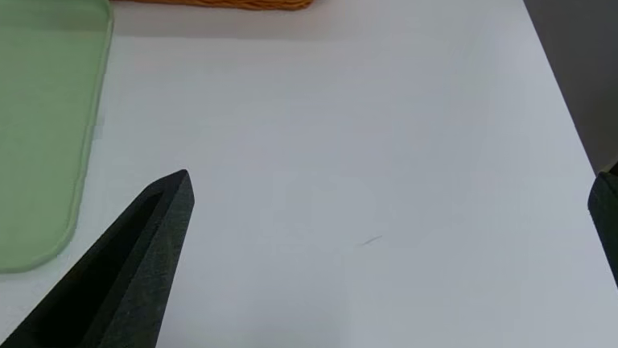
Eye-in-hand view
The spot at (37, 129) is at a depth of 0.400 meters.
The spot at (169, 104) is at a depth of 0.425 meters.
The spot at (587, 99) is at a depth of 0.948 meters.
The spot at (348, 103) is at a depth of 0.441 meters.
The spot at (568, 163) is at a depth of 0.423 meters.
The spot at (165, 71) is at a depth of 0.445 meters.
